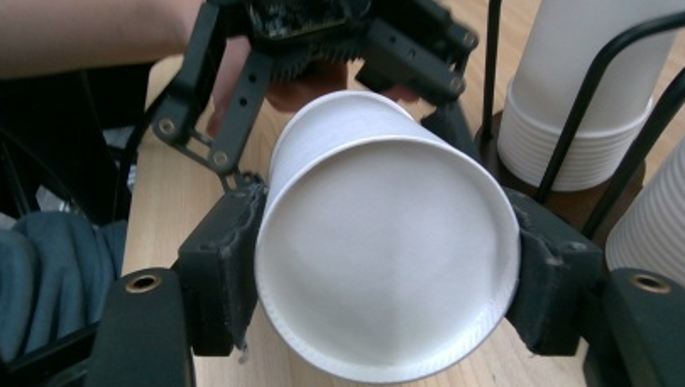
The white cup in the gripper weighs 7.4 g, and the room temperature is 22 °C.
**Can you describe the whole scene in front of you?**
A white cup is held between two black gripper fingers, with its round end facing the camera. Behind it, a person's arm reaches in near another black mechanism with linkages. To the right, stacks of white cups stand by a dark wire rack on a light wooden table, and blue fabric is visible at the left.

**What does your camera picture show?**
It shows a white cup held between black gripper jaws above a light wooden table, with stacked white cups off to the right.

**How far back from the lens is the surface at x=332, y=332?**
Around 8.1 cm.

**How far would I have to move to get from the cup at pixel x=389, y=267 to the surface at x=212, y=190 in a straight line?**
Around 26.4 cm.

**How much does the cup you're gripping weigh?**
The cup weighs 7.4 g.

**From where this photo was taken, how far away is the cup at pixel x=389, y=267?**
Around 7.8 cm.

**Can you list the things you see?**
I see white paper cups, a dark wire rack, black gripper parts, a light wooden table, a person's arm and some blue fabric.

